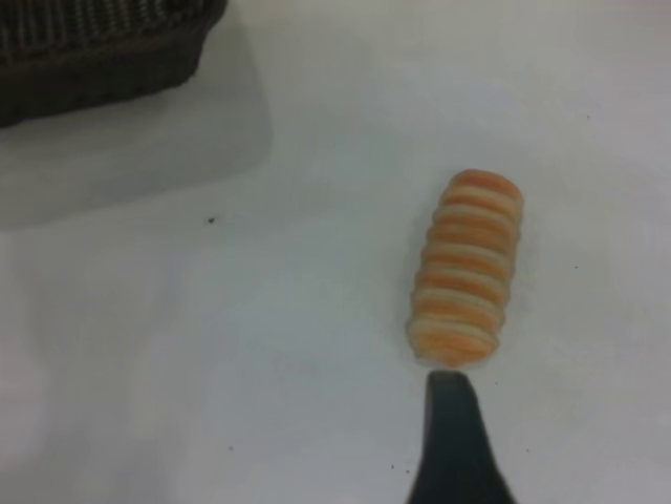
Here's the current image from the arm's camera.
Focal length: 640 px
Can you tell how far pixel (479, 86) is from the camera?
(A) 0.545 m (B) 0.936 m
A

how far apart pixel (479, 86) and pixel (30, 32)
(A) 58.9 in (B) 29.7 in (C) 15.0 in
C

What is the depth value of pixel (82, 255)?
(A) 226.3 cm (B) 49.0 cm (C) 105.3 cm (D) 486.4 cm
B

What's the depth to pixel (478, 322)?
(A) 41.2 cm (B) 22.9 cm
A

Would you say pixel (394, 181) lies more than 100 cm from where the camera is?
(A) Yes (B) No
B

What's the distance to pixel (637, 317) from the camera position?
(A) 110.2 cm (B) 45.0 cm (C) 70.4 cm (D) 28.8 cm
B

